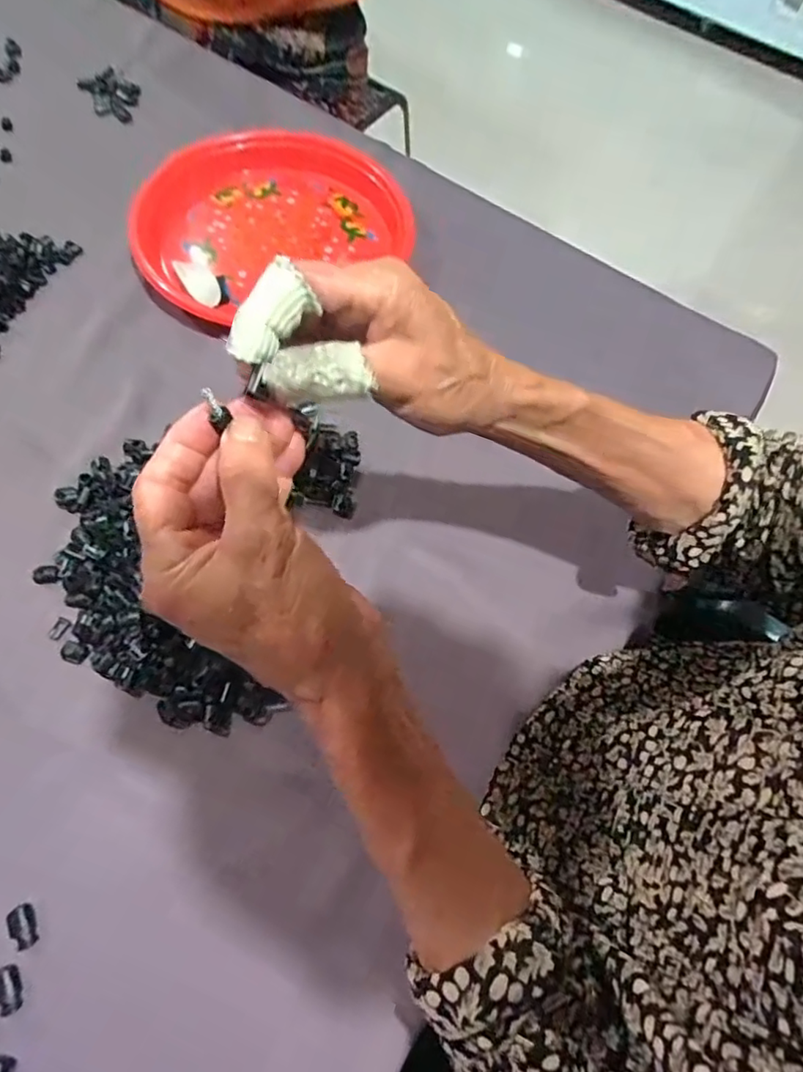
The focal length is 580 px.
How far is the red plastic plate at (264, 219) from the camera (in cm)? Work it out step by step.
Edges: (137, 270), (388, 171)
Real size ≈ 24.2 cm
Size in pixels = sqrt((388 - 137)^2 + (270 - 171)^2) = 270 px
Depth = focal length * real size / size in pixels = 580 * 24.2 / 270 = 52.0 cm
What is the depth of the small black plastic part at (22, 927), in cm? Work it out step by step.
Edges: (23, 902), (23, 951)
Real size ≈ 2.6 cm
Size in pixels = 951 - 902 = 49 px
Depth = focal length * real size / size in pixels = 580 * 2.6 / 49 = 30.8 cm
